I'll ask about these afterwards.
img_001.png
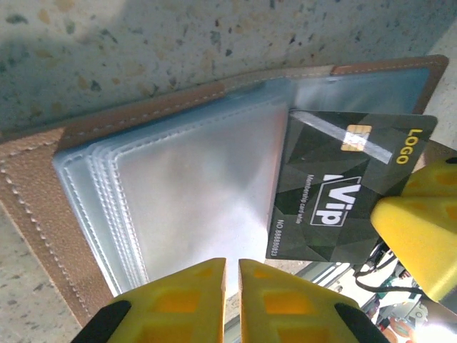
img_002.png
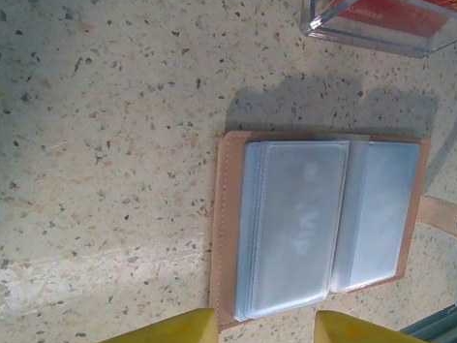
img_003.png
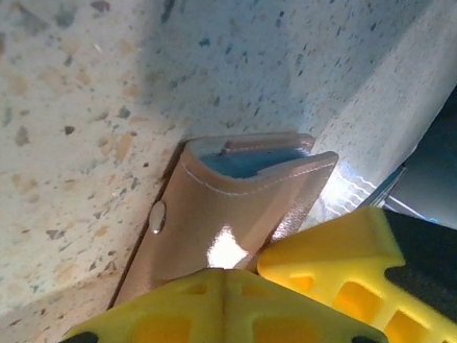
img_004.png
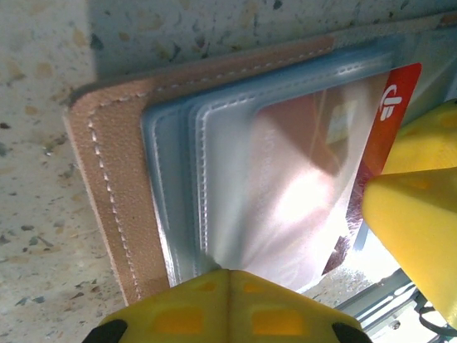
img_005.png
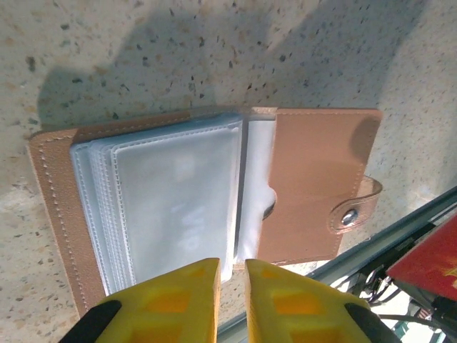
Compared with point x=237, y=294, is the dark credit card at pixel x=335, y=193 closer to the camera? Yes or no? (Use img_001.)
Yes.
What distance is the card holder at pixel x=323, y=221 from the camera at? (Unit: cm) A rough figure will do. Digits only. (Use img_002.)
21
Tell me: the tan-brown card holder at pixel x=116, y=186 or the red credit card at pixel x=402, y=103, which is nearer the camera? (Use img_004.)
tan-brown card holder
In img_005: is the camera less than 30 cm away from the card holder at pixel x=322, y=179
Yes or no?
Yes.
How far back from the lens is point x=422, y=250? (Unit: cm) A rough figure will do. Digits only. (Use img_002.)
29
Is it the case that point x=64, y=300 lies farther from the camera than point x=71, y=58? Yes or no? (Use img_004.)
Yes.
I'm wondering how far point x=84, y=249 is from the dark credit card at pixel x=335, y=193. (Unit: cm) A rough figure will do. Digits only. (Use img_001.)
10
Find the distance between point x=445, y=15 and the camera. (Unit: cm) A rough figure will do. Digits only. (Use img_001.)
15
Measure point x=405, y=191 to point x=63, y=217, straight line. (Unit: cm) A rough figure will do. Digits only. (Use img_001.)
13
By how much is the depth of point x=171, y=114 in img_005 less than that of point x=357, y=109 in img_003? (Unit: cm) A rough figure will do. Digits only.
8
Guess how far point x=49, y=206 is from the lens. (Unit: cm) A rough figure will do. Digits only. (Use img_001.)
7
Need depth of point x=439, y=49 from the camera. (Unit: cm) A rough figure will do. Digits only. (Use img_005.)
22
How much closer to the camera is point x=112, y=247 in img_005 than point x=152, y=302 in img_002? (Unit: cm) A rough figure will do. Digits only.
6
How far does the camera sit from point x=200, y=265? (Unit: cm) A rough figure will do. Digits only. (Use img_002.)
19
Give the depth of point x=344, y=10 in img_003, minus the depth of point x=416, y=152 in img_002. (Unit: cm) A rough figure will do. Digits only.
-13
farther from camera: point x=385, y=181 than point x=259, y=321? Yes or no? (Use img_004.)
Yes.
